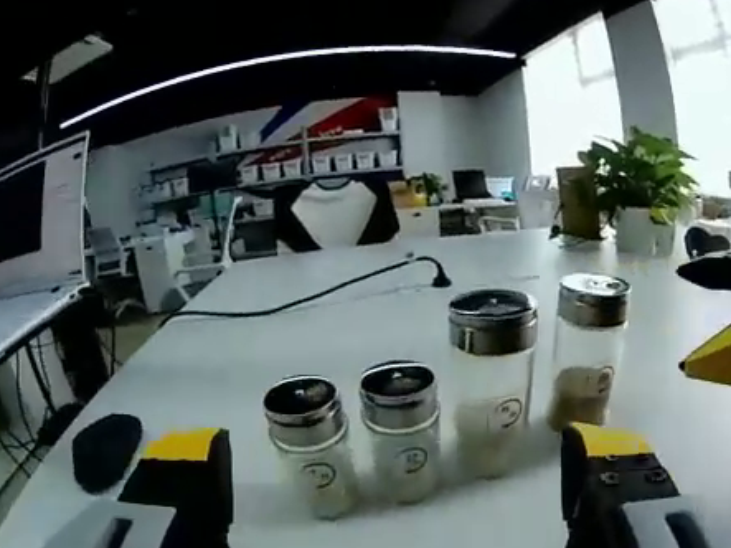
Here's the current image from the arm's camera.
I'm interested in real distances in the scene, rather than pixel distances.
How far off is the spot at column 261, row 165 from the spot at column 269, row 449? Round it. 535 centimeters
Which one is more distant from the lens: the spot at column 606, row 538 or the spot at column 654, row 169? the spot at column 654, row 169
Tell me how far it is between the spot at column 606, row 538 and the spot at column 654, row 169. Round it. 99 centimeters
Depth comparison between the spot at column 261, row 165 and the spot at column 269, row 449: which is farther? the spot at column 261, row 165
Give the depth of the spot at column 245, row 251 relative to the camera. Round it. 515 centimeters
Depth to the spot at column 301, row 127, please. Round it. 512 centimeters
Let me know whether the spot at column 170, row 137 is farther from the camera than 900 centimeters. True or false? false
